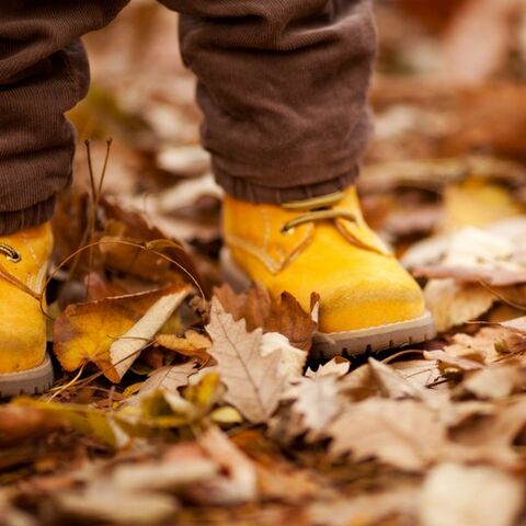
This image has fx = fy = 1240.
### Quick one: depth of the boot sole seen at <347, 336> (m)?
Close to 0.705 m.

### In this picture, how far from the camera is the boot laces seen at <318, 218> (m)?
0.750 m or so.

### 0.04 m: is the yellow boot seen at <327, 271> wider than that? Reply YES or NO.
YES

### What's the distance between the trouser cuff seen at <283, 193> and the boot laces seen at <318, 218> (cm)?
Just about 2.6 cm.

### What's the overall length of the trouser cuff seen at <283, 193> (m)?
My estimate is 0.079 m.

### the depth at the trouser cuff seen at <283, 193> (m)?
0.752 m.

